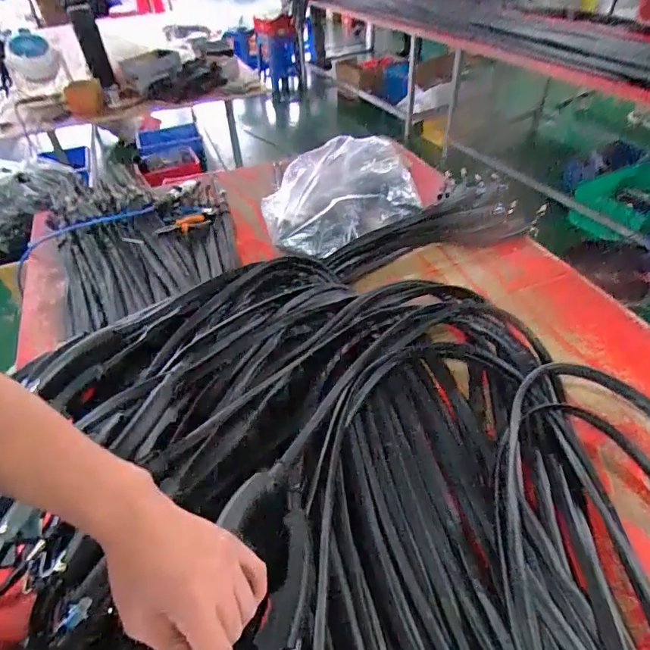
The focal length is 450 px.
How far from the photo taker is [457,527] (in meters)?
0.61

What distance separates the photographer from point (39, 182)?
1508mm

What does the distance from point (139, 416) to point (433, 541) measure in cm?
45.2

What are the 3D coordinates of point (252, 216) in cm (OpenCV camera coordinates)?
(-22.3, -33.5, 137.2)

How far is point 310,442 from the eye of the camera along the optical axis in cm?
62.5

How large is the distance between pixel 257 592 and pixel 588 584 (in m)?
0.45

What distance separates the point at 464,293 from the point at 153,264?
2.403ft

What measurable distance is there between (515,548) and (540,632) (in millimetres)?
93

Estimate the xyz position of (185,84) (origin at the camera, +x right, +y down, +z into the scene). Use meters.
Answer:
(-0.715, -1.230, 2.280)

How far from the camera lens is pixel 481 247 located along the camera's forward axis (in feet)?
3.63

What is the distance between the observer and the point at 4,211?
152.6 centimetres

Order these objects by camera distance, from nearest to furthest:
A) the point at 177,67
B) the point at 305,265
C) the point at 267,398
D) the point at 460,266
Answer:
the point at 267,398
the point at 305,265
the point at 460,266
the point at 177,67

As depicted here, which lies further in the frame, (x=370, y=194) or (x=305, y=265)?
(x=370, y=194)

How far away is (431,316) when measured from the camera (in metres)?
0.90

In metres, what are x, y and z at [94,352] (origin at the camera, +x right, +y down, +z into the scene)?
(-0.420, 0.050, 0.812)

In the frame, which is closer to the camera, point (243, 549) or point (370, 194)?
point (243, 549)

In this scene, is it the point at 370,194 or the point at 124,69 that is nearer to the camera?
the point at 370,194

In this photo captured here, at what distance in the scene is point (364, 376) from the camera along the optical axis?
0.77 m

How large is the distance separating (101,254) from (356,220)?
657 mm

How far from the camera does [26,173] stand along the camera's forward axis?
1525 millimetres

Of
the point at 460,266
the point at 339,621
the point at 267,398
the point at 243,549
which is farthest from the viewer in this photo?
the point at 460,266

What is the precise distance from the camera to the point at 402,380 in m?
0.80

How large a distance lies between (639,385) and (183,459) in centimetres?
80.7
